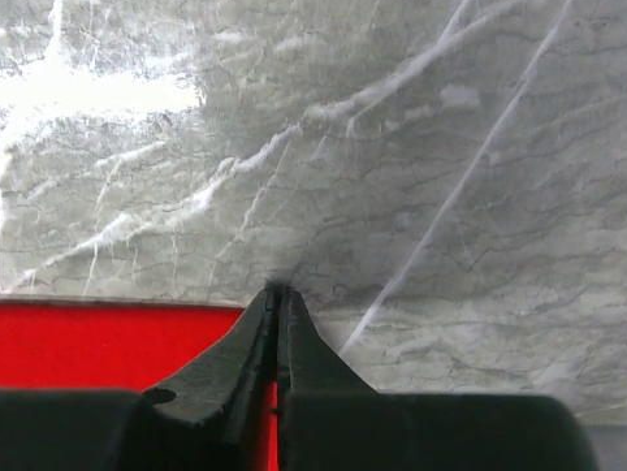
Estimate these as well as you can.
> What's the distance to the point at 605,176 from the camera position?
About 12.8 centimetres
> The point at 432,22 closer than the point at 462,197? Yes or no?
Yes
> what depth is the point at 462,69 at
About 11.2 centimetres
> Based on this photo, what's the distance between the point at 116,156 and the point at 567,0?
About 10.4 centimetres
